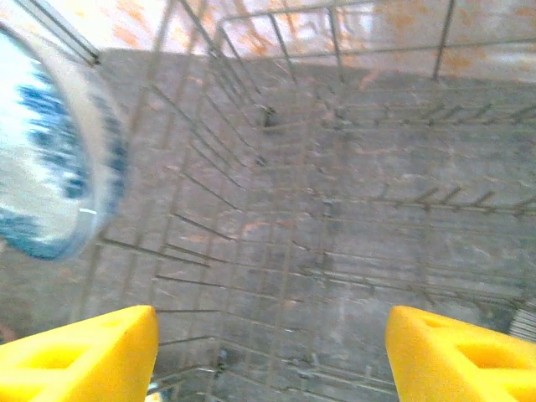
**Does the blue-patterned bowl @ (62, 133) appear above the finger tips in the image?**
yes

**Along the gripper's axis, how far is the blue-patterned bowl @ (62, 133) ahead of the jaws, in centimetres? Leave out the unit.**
12.2

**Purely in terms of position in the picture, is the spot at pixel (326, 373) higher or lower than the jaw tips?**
lower

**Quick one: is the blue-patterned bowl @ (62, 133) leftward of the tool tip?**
yes

